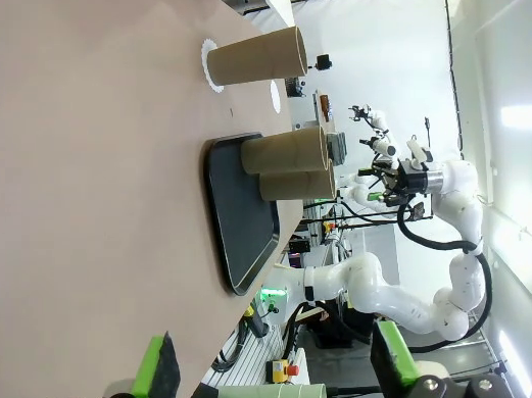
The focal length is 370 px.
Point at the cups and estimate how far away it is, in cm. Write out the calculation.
Position in the image: (283, 149)
Endpoints: (241, 155), (325, 147)
Size in the image = sqrt((325 - 241)^2 + (155 - 147)^2) = 84 px
Actual size ≈ 16.1 cm
Depth = focal length * actual size / size in the image = 370 * 16.1 / 84 = 70.9 cm
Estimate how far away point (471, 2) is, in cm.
321.6
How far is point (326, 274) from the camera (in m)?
1.138
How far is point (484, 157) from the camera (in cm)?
377.5
